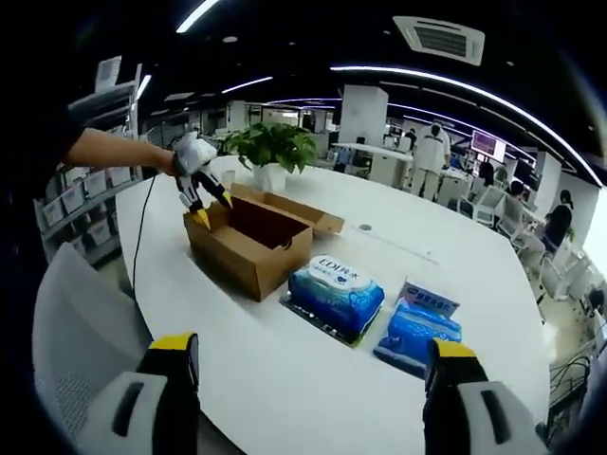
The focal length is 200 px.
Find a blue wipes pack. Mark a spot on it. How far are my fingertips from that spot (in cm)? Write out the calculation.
Where the fingertips would meet: pixel (329, 327), depth ≈ 12.8 cm
Blue wipes pack: pixel (327, 288), depth ≈ 29.6 cm
Ahead = object depth - fingertip depth = 29.6 - 12.8 = 16.8 cm
Right of the fingertips ≈ 1.1 cm
Down from the fingertips ≈ 0.9 cm
Straight-line distance = sqrt(ahead^2 + right^2 + down^2) = sqrt(16.8^2 + 1.1^2 + 0.9^2) = 16.9 cm
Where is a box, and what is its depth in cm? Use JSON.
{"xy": [256, 244], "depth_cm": 48.4}
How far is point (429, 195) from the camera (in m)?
2.461
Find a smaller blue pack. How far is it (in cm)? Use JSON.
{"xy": [403, 348], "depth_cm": 23.6}
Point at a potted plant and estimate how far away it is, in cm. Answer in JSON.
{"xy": [277, 147], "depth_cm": 69.4}
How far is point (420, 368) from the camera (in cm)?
22.9
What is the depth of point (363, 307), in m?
0.278
